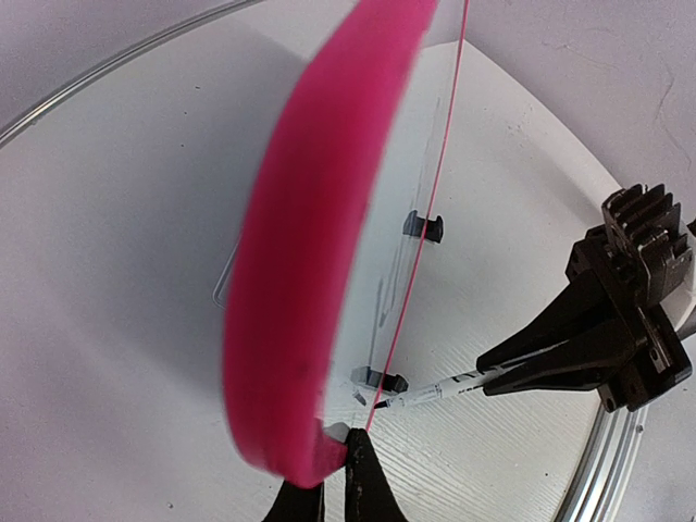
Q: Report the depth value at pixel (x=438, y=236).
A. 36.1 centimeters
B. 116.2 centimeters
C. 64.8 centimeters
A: A
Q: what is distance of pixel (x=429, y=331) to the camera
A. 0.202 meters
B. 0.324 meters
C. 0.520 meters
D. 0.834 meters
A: B
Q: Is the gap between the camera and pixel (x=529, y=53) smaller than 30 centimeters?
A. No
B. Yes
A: A
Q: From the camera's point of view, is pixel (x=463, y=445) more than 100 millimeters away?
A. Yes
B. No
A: A
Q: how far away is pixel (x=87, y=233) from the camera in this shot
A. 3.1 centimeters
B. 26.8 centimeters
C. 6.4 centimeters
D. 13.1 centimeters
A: B
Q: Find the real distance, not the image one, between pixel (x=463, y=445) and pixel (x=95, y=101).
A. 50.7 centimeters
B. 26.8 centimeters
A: A
